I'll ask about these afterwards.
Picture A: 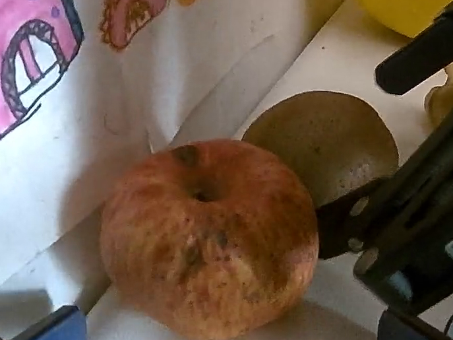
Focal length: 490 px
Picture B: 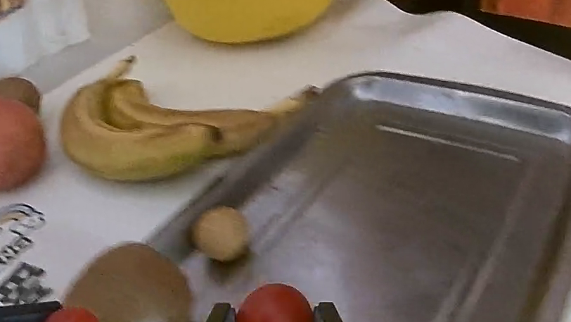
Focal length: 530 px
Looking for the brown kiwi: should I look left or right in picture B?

Left

